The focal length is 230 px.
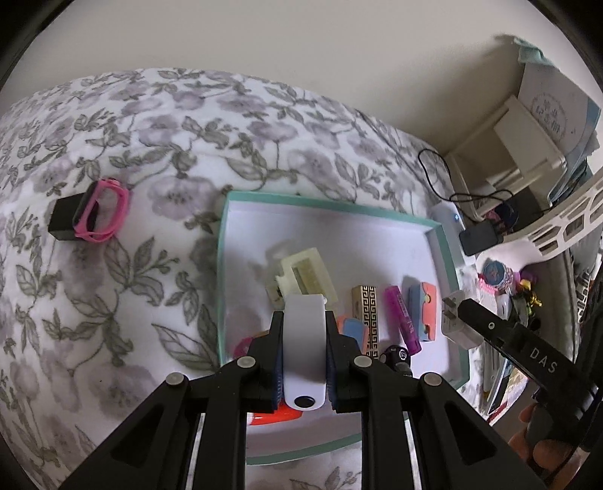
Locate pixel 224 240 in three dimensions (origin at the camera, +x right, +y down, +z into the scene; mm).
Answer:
(-65, -16, 189)

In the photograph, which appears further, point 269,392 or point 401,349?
point 401,349

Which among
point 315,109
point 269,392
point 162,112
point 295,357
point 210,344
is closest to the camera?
point 269,392

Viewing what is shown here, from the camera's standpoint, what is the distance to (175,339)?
0.164m

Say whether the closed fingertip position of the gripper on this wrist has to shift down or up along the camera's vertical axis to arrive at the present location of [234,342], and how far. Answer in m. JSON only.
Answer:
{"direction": "down", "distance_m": 0.034}

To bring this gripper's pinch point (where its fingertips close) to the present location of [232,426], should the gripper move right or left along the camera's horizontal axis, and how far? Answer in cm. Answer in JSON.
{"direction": "left", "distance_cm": 1.8}

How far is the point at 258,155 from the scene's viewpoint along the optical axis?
254 millimetres

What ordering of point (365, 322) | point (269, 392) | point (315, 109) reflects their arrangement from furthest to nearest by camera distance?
1. point (315, 109)
2. point (365, 322)
3. point (269, 392)

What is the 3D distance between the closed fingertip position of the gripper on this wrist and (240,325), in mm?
77

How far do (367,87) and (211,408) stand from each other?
0.522 m

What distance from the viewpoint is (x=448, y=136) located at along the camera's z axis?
1.481 ft

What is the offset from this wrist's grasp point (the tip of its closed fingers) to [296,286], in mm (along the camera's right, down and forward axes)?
(-3, -12, 57)

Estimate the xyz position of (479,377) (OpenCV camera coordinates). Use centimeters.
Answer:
(30.5, 20.2, 26.8)

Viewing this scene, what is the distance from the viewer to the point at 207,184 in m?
0.219

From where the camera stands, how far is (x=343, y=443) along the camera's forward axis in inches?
5.96

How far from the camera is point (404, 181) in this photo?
34.2 cm

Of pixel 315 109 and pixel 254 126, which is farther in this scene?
pixel 315 109

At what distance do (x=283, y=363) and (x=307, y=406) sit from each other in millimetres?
31

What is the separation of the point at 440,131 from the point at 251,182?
0.515 metres

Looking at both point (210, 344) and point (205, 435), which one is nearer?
point (205, 435)

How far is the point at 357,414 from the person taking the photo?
188 mm

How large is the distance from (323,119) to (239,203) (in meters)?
0.233

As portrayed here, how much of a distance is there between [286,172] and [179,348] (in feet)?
0.692

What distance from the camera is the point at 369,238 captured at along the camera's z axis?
0.266 m

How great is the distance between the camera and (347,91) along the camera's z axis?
370mm

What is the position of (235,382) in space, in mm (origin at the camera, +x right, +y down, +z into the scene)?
(-21, 40, 66)

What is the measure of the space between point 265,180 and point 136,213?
142 mm
